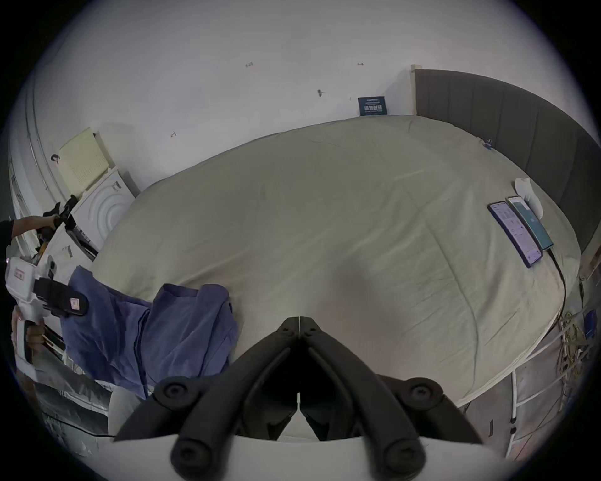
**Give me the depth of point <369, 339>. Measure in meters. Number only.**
0.174

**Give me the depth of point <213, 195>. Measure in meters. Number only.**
0.499

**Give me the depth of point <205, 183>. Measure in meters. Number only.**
0.602

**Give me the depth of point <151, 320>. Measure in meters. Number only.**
0.230

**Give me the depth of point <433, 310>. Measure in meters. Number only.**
0.169

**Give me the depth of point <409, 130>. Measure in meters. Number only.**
0.533

